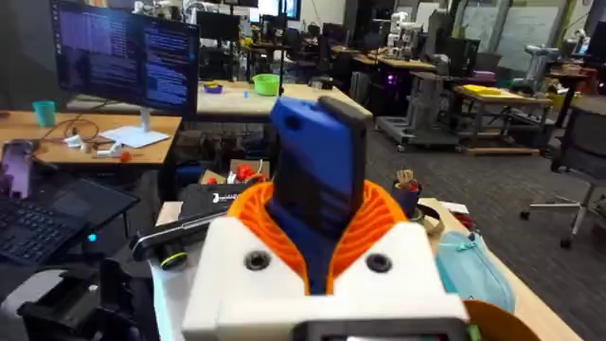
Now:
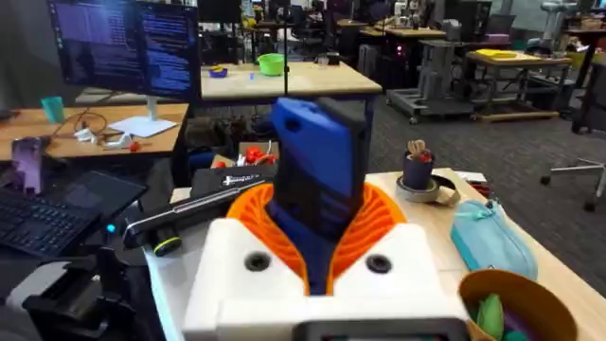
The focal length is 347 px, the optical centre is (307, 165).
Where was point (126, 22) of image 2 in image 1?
[128, 34]
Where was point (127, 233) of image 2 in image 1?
[137, 246]
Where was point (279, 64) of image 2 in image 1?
[274, 85]
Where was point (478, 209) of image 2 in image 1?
[461, 241]
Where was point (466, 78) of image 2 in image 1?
[453, 110]
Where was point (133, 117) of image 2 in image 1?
[125, 127]
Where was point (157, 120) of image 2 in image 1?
[150, 132]
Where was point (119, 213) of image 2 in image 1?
[107, 223]
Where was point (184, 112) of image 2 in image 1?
[176, 125]
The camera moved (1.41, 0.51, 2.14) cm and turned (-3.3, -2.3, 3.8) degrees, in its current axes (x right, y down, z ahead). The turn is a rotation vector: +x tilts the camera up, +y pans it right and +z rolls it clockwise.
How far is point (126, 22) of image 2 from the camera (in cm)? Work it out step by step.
Same point in image 1: (128, 34)
Lens distortion: small
With the camera's turn undone = (128, 34) rotated by (3.3, 2.3, -3.8) degrees = (133, 25)
Disparity in x = 133 − 126 = 7 px, too small to triangulate
Depth ≈ 137.3 cm
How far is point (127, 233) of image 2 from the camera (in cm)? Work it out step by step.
Same point in image 1: (137, 246)
Lens distortion: small
With the camera's turn undone = (137, 246) rotated by (3.3, 2.3, -3.8) degrees = (161, 234)
Disparity in x = 161 − 127 = 34 px
Pixels from centre = 161 − 307 = -146 px
Depth = (focal length × move right − pixels from centre × move ahead) ÷ disparity = (347 × 1.41 − (-146) × 2.14) ÷ 34 = (489.27 − (-312.44)) ÷ 34 = 801.71 ÷ 34 = 23.6 cm
